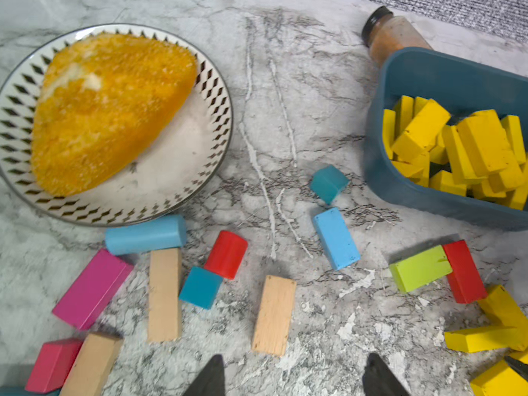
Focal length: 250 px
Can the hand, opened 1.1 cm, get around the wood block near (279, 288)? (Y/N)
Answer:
N
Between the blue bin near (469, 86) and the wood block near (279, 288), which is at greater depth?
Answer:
blue bin
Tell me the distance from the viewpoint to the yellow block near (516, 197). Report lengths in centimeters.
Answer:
28.1
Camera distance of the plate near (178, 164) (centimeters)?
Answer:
26.0
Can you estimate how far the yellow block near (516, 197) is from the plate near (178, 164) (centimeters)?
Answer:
36.7
